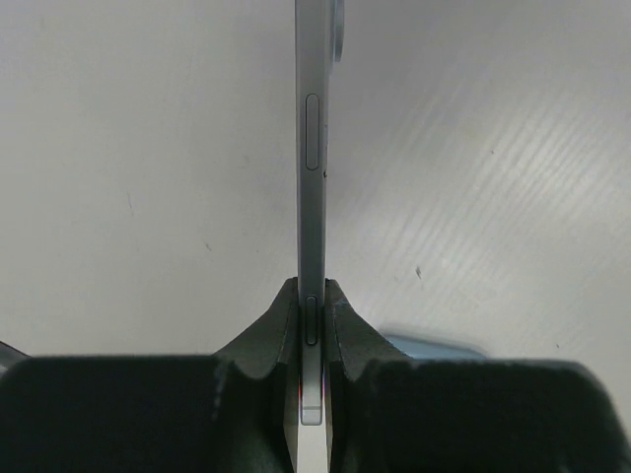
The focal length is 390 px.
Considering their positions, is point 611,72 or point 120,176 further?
point 120,176

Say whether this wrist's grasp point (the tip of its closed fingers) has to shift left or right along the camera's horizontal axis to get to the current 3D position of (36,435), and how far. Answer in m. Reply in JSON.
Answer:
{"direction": "left", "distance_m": 0.021}

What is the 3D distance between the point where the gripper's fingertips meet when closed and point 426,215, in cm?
8.2

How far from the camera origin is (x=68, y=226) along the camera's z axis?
0.890ft

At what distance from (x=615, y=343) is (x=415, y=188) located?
135mm

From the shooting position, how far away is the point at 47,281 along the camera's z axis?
11.99 inches

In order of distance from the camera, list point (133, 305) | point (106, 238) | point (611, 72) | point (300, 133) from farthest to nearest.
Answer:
point (133, 305) → point (106, 238) → point (611, 72) → point (300, 133)

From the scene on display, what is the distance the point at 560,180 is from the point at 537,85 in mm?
44

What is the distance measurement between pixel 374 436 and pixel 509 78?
0.17m

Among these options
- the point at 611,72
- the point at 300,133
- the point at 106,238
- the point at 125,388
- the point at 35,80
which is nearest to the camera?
the point at 125,388

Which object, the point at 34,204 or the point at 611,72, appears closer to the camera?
the point at 611,72

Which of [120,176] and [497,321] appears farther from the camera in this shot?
[120,176]

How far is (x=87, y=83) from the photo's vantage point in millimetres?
217

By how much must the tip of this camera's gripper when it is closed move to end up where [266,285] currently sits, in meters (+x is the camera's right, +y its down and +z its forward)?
(-0.031, 0.010, 0.097)

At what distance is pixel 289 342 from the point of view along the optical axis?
0.09 m

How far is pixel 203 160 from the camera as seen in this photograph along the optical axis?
21.9 cm

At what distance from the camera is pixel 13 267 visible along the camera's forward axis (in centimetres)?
30.8

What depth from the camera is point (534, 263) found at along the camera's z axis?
7.68 inches

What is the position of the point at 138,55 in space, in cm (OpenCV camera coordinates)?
(-9.5, -9.9, 20.2)

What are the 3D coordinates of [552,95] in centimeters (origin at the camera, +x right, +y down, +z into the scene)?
(9.9, -6.2, 16.1)

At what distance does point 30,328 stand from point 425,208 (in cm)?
35.6

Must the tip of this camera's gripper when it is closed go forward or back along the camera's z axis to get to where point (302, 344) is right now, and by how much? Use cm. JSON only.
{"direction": "back", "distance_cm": 3.8}

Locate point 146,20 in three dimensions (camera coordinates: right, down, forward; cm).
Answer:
(-8.6, -11.2, 19.2)

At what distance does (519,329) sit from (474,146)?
10.7 centimetres

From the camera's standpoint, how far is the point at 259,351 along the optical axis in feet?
0.26

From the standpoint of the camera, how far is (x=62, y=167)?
0.25 m

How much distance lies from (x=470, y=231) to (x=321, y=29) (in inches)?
5.55
